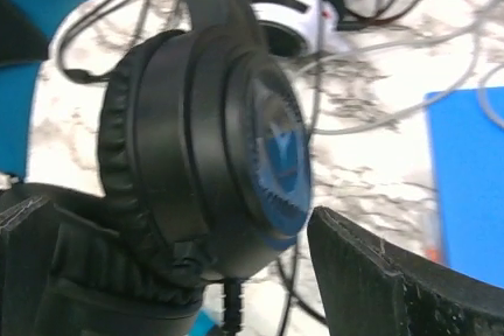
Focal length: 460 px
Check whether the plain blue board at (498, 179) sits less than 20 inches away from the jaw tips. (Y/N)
Y
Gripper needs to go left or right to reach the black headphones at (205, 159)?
right
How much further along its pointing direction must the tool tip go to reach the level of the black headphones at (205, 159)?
11 millimeters
